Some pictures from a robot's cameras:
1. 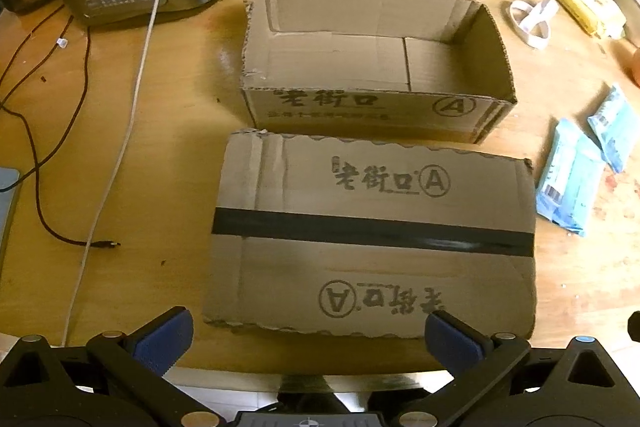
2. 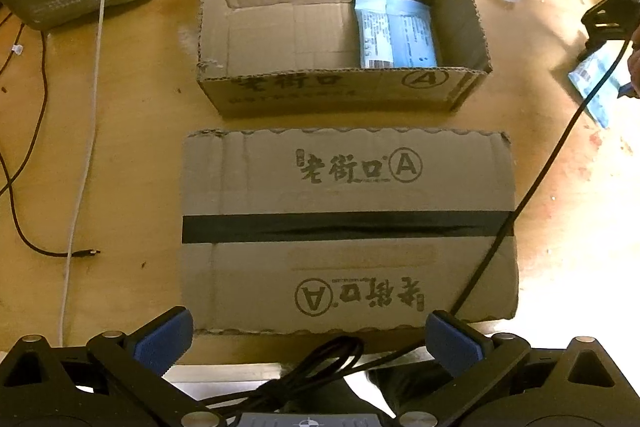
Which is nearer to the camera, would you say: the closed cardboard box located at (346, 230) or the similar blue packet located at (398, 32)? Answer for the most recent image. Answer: closed cardboard box
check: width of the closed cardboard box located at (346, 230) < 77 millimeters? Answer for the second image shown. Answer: No
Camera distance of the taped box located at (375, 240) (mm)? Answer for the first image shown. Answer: 226
